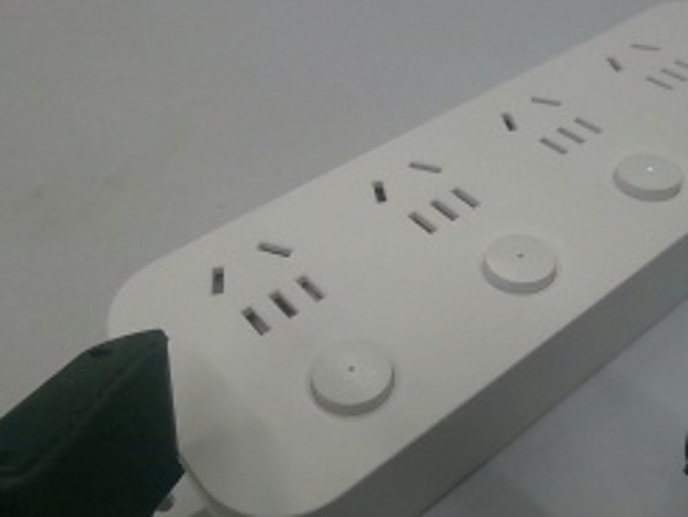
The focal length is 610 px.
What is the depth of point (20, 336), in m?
0.157
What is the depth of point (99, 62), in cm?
24.3
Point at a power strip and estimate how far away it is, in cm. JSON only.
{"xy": [390, 314], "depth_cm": 11.7}
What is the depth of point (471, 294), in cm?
12.0
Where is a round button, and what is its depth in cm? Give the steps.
Pixel: (353, 373)
Edges: (311, 378), (392, 378)
Apparent span = 392 - 311 = 81 px
True span ~ 1.4 cm
Distance = focal length * true span / apparent span = 610 * 1.4 / 81 = 10.5 cm
